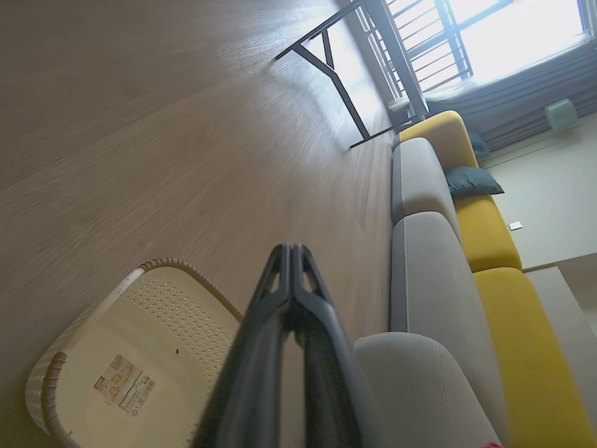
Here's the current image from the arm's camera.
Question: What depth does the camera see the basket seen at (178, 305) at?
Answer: 47.5 cm

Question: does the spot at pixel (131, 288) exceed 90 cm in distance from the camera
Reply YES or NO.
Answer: NO

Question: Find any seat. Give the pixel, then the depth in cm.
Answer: (433, 385), 64.7 cm

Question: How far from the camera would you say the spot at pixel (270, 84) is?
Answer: 115.1 cm

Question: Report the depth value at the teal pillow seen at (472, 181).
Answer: 243.6 cm

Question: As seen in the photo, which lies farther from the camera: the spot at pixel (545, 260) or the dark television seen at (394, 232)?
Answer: No dark television in view

